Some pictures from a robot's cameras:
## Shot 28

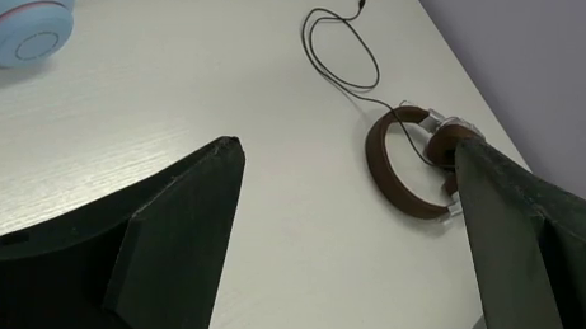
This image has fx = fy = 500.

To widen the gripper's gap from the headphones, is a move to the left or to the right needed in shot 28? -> right
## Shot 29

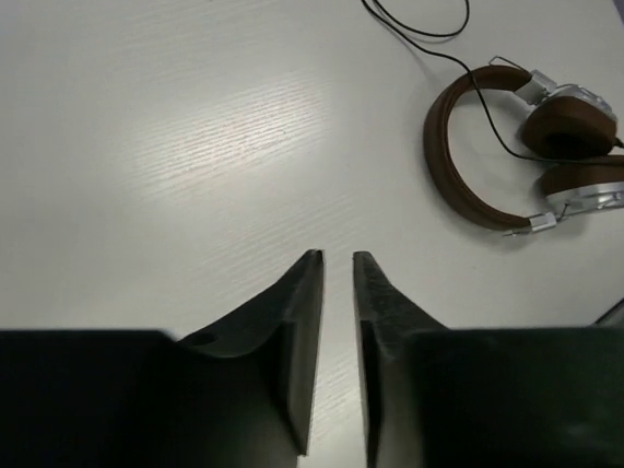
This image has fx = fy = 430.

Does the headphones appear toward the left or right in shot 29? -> right
